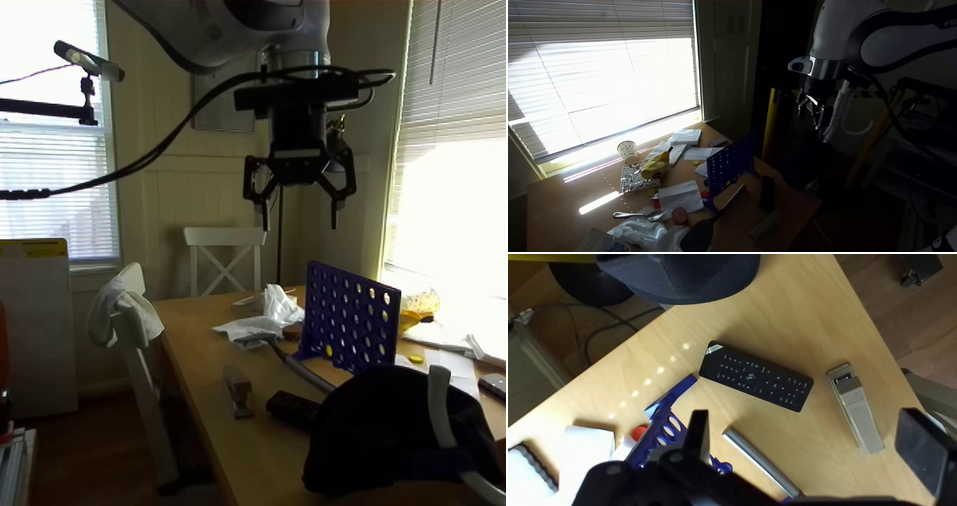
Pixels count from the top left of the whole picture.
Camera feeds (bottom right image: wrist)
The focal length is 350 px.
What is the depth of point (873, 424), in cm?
48.5
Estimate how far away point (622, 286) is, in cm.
118.8
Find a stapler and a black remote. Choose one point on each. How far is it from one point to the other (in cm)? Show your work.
Stapler: at (855, 409), depth: about 47.3 cm
Black remote: at (755, 376), depth: about 49.4 cm
Gap in the image plane: about 14.1 cm
Depth gap = 49.4 - 47.3 = 2.1 cm
Total distance = sqrt(gap in the image plane^2 + depth gap^2) = sqrt(14.1^2 + 2.1^2) = 14.3 cm
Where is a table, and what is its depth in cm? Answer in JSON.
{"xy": [794, 304], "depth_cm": 48.9}
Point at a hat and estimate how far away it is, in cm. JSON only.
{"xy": [689, 257], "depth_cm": 30.1}
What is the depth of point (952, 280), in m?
1.152
